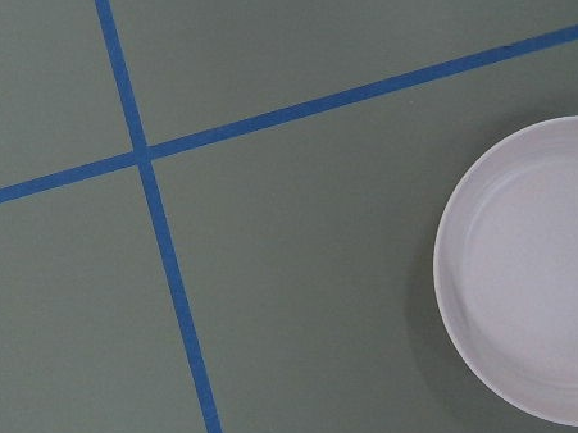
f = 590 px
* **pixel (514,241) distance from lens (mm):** 412
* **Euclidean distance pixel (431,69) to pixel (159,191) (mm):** 212
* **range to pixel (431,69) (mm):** 422
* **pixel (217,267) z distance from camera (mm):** 420
